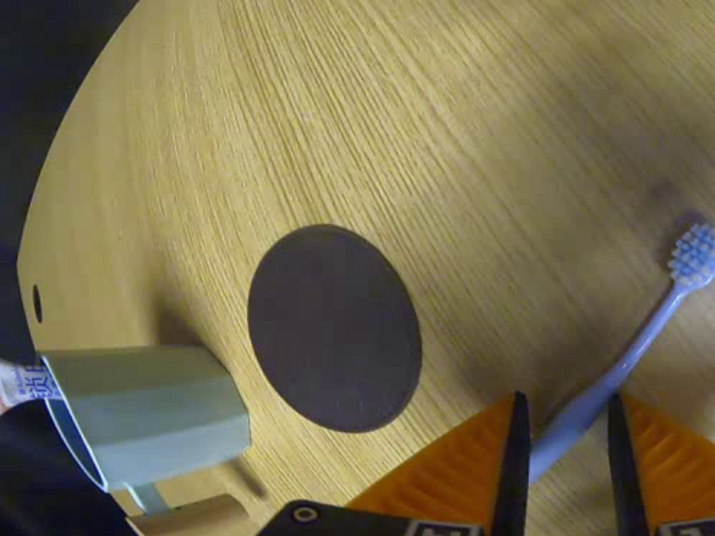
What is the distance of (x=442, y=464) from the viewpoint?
11.2 centimetres

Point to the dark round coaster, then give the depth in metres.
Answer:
[334, 328], 0.198 metres

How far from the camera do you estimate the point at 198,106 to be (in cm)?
26.6

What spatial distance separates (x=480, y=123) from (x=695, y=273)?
0.313ft

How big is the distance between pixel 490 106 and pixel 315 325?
4.96 inches

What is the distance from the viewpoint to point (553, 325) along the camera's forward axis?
0.14 metres

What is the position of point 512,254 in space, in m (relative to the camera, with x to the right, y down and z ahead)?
(0.052, -0.005, 0.149)

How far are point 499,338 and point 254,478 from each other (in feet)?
0.64

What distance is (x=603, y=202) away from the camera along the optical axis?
129 millimetres

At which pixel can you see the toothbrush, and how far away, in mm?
[640, 338], 124 mm

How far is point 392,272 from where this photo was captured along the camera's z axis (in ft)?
0.58

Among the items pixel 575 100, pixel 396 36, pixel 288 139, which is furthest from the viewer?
pixel 288 139

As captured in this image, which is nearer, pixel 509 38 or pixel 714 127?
pixel 714 127

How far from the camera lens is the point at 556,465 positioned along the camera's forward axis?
0.481 feet

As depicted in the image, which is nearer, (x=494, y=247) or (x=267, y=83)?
(x=494, y=247)

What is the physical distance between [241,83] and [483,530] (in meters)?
0.25

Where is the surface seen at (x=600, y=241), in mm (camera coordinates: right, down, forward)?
(76, -8, 131)

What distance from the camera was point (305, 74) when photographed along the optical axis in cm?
20.8

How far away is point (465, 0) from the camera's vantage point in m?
0.16
